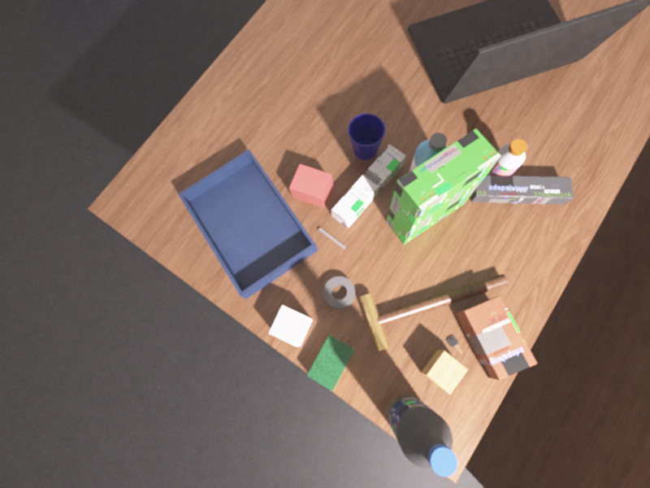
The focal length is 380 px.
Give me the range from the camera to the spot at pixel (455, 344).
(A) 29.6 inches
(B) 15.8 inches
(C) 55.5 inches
(A)
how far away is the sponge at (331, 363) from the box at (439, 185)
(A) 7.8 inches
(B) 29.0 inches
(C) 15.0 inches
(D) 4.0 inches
(C)
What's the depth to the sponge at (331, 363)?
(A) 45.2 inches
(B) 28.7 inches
(B)
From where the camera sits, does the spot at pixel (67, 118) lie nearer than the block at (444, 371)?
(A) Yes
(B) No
(B)
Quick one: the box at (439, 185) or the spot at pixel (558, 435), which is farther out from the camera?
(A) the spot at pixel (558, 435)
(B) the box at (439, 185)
(A)
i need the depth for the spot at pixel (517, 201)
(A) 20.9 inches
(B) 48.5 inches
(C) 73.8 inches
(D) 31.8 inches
(D)
